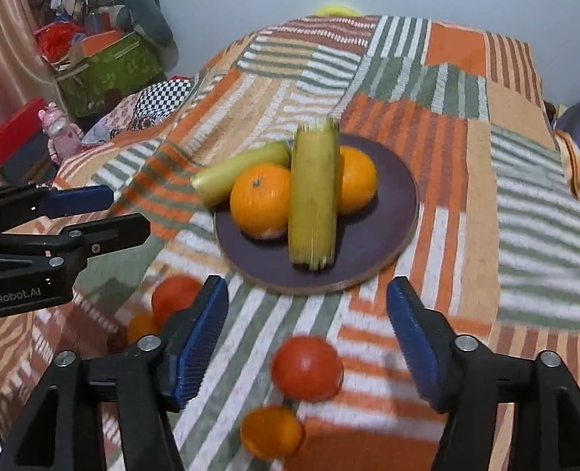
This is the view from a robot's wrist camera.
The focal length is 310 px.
Along the viewing direction, how far away is pixel <88, 270>?
Answer:
11.1 inches.
How much is the distance from pixel <88, 270> to pixel <186, 150>?
Answer:
7.6 inches.
How far does pixel <338, 301> lie from the point of view of this shot?
Answer:
9.0 inches.
Find the real distance, not the image one, between pixel <338, 301> and pixel <516, 331>.
Answer:
5.8 inches.
Tell me the distance from the camera to pixel <186, 150>.
Answer:
14.5 inches.
